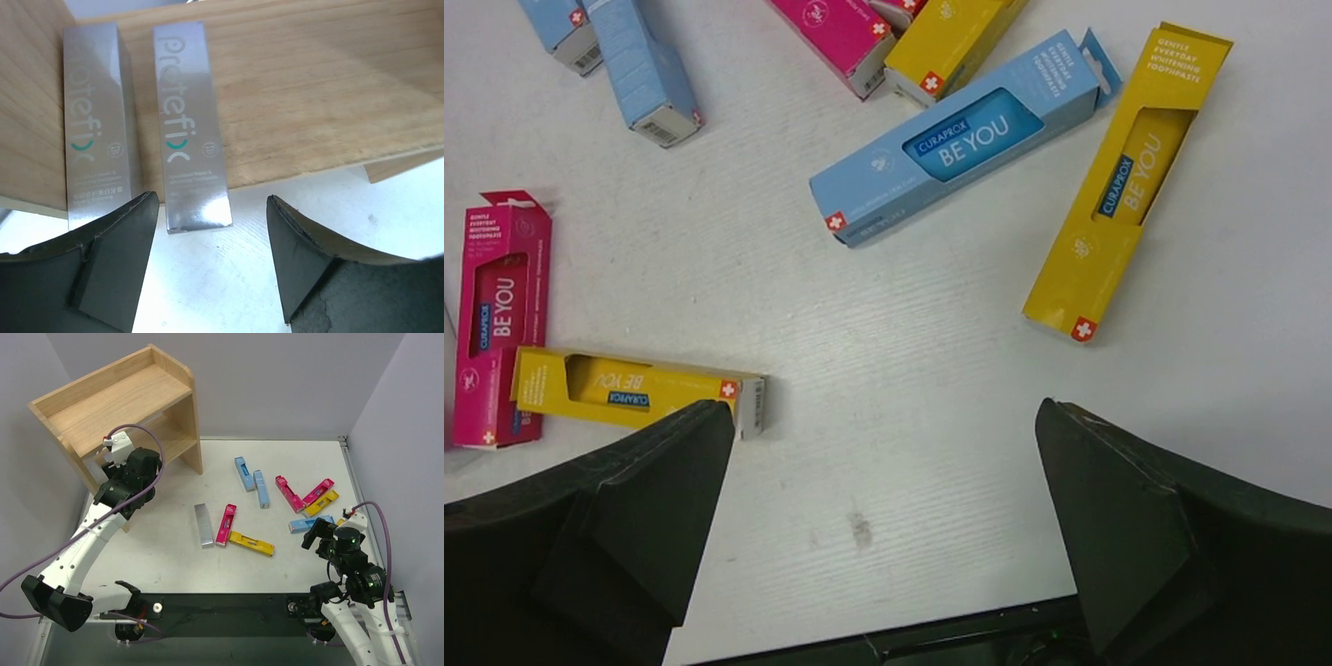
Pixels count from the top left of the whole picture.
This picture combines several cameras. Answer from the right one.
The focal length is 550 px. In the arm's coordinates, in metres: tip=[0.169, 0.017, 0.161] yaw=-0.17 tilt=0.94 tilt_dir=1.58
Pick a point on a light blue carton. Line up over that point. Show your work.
Light blue carton: at (963, 139)
Where the gripper would land: (946, 379)
Gap right in the image: about 0.012 m
Gap up in the image: about 0.129 m
Image right, in the arm's axes = (cos(yaw), sin(yaw)) = (cos(-0.17), sin(-0.17)) = (0.986, -0.169)
Image up, in the arm's axes = (-sin(yaw), cos(yaw)) = (0.169, 0.986)
Move = gap right * image right + gap up * image up = 0.012 * (0.986, -0.169) + 0.129 * (0.169, 0.986) = (0.034, 0.125) m
Target = tip + move = (0.169, 0.017) + (0.034, 0.125) = (0.203, 0.142) m
Distance to move = sqrt(0.034^2 + 0.125^2) = 0.130 m
Lined up before the move (within 0.02 m)? 0.130 >= 0.02, so no
